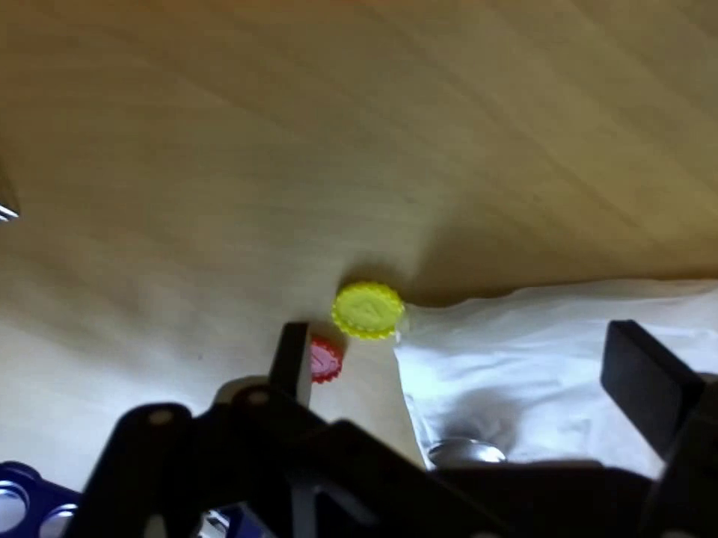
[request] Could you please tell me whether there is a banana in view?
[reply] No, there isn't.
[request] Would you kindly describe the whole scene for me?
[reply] A dark gripper reaches over a light brown, wood-grained surface. Near it are a yellow disc and a red disc with ridged edges, along with a crinkled white sheet or packet that has a shiny round object by it. Part of a blue item with round, shiny areas shows at the lower left, and a small bit of metal sits at the left edge.
[request] Checking: how far is the red disc at (325, 361) from the yellow disc at (368, 310)? Tell me briefly.
[reply] 1.8 inches
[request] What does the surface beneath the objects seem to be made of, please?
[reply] It seems to be made of light brown wood or a wood-look material.
[request] What's the distance from my viewpoint to the crinkled white packet at (518, 337)? Answer in a sentence.
[reply] It's 9.6 inches away.
